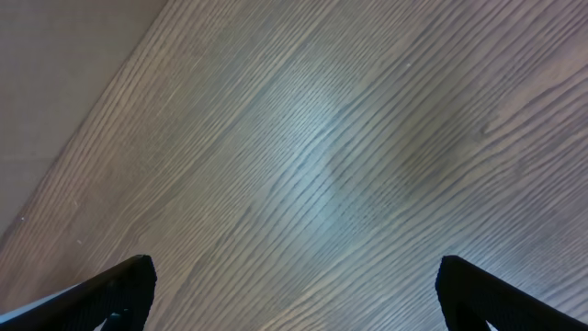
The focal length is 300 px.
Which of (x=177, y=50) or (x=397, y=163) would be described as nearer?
(x=397, y=163)

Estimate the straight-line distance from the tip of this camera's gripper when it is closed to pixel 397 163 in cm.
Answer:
26.0

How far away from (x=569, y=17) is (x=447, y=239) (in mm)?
240

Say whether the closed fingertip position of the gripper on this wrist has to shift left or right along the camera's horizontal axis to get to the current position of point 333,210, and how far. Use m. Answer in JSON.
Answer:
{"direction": "right", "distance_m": 0.050}

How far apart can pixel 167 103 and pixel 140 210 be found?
0.152m

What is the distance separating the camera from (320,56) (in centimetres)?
33.3

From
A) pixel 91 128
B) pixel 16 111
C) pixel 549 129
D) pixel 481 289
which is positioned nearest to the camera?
pixel 481 289

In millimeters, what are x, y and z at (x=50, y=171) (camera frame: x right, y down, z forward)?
(-359, 11, 439)

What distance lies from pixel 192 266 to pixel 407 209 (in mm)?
283

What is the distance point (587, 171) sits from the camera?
0.285 meters

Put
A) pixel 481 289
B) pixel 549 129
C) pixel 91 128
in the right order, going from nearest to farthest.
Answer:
pixel 481 289
pixel 549 129
pixel 91 128

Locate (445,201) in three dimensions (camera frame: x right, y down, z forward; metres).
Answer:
(0.164, 0.040, 0.317)

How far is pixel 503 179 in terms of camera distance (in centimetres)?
30.2

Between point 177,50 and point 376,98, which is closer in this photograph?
point 376,98

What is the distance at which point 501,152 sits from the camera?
0.300 m

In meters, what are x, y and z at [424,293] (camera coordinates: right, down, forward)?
(0.149, 0.145, 0.331)

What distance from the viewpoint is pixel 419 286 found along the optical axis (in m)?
0.332

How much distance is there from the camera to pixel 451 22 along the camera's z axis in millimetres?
300

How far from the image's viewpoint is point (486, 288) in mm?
72

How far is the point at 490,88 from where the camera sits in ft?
0.976

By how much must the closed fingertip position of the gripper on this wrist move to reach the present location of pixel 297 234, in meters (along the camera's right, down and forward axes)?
(0.007, 0.050, 0.264)

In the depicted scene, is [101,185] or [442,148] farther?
[101,185]

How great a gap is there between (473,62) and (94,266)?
1.829 feet

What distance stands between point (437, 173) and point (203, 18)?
326mm

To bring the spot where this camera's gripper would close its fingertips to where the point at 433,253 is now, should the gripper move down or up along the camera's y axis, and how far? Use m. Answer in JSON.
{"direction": "down", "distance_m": 0.063}

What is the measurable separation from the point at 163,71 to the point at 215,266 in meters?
0.261

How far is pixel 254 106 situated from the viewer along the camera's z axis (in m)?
0.357
